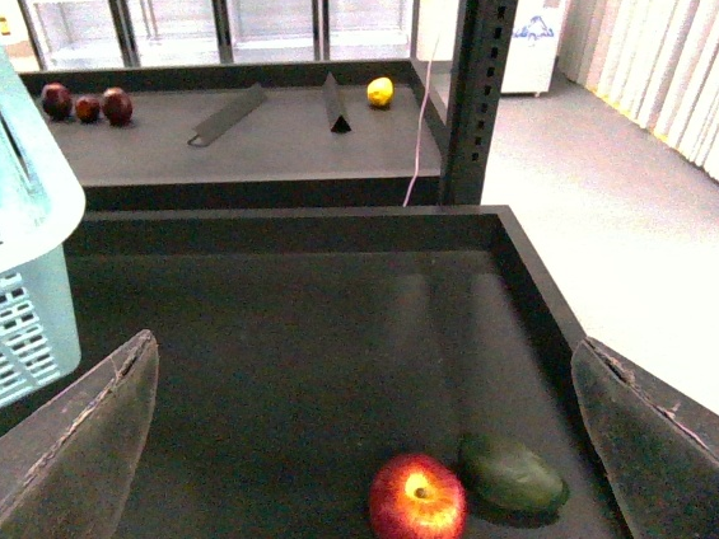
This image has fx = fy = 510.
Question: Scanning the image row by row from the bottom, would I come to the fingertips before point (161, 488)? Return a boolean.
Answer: False

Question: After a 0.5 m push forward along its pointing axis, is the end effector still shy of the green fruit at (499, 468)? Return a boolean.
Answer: False

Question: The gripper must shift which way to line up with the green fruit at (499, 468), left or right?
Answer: Right

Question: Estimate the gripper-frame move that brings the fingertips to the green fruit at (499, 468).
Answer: Right by 0.148 m, down by 0.332 m, forward by 0.212 m

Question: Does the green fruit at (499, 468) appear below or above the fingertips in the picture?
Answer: Below

